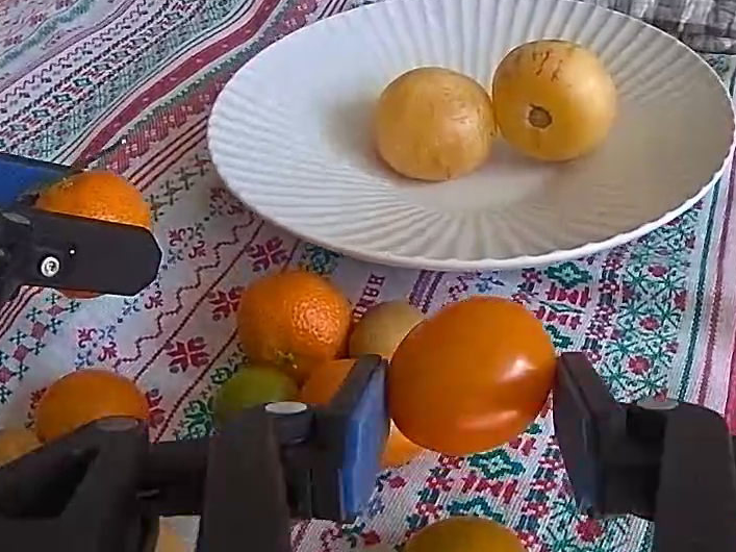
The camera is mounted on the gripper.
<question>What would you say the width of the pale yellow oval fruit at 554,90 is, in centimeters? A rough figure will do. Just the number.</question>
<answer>5</answer>
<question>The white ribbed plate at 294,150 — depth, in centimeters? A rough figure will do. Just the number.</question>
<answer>31</answer>
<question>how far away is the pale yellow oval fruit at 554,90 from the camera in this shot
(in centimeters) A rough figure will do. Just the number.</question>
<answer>30</answer>
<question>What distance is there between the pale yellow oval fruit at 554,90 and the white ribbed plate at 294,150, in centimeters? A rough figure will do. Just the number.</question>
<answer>11</answer>
